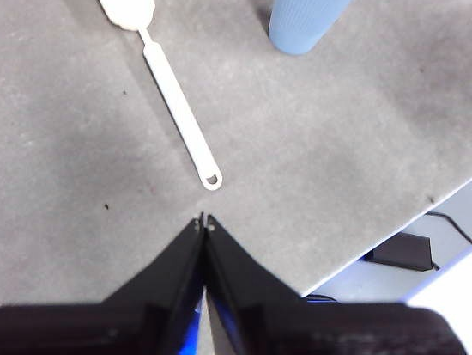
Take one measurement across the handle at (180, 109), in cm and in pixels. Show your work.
Actual span ≈ 17.2 cm
Endpoints: (149, 40), (216, 188)
Span in pixels = √((216 - 149)² + (188 - 40)²) = 162 px
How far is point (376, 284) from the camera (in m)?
1.11
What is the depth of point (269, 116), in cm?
41.1
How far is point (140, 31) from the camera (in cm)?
42.4
